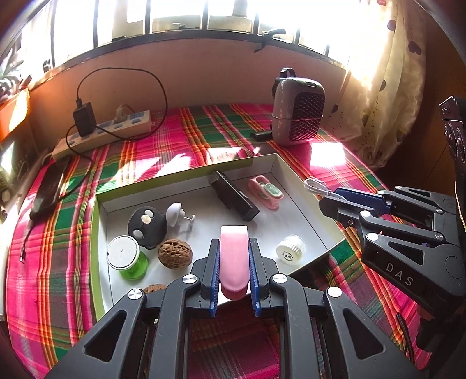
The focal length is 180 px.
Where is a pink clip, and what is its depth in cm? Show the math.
Pixel: (265, 192)
Edge pixels: (250, 178), (279, 204)
Apparent span = √((279 − 250)² + (204 − 178)²) = 39 px
Real span ≈ 4.8 cm
Distance = focal length × real span ÷ apparent span = 180 × 4.8 ÷ 39 = 22.2 cm
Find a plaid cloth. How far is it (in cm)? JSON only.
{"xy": [181, 140], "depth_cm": 30.8}
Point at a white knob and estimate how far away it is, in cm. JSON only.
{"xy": [175, 213], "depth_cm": 17.4}
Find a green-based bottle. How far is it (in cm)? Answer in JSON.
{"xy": [128, 259], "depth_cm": 12.5}
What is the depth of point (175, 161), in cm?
26.6
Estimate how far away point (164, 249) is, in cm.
14.2
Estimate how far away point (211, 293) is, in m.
0.07
